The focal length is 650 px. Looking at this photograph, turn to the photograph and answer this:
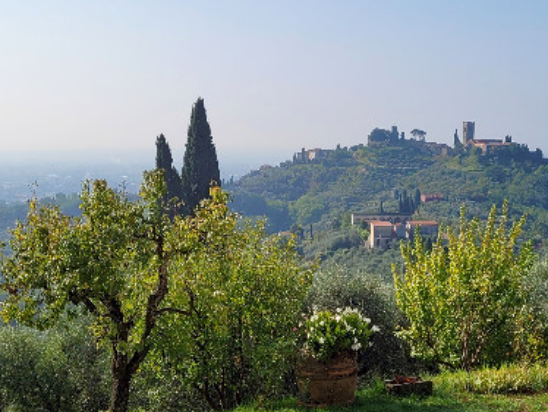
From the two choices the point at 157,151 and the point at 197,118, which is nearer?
the point at 157,151

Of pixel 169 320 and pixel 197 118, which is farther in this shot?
pixel 197 118

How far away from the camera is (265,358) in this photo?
12304mm

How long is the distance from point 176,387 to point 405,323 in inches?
331

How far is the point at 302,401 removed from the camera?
12140mm

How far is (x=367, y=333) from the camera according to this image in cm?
1179

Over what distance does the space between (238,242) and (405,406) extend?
4.35 meters

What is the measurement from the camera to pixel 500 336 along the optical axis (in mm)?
15839

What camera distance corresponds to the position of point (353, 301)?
21039 millimetres

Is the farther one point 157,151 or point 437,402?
point 157,151

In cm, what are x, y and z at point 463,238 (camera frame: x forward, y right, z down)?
(1594, 464, 81)

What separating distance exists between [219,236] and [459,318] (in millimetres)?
7004

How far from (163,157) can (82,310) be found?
4861 centimetres

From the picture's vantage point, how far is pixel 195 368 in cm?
1287

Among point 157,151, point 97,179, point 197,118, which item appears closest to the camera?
point 97,179

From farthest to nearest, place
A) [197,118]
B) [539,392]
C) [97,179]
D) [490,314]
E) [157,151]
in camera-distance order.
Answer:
1. [197,118]
2. [157,151]
3. [490,314]
4. [539,392]
5. [97,179]

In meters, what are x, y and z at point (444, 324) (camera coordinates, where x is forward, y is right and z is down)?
(15.78, 4.17, 2.92)

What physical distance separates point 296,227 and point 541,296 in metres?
11.7

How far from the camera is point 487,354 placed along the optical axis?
52.0ft

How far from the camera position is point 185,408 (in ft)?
58.2

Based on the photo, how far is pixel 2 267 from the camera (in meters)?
10.1

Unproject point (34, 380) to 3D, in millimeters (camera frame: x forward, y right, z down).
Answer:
(18829, -7065, 5153)

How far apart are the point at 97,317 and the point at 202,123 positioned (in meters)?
60.7
